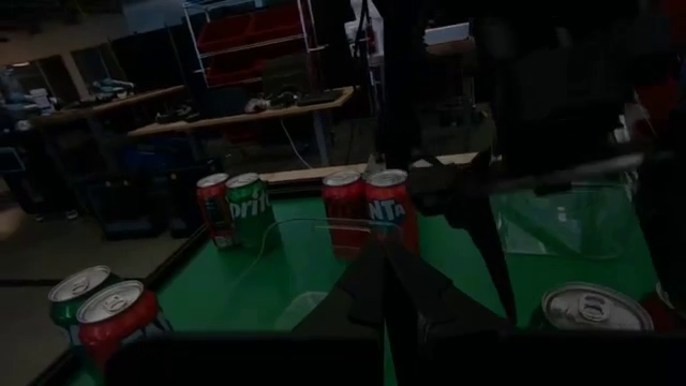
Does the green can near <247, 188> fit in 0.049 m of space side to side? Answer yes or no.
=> no
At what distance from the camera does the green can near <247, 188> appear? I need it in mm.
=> 546
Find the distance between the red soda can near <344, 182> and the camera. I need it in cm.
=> 48.2
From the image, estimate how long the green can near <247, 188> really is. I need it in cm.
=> 12.7
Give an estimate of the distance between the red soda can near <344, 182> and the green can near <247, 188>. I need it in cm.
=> 16.6
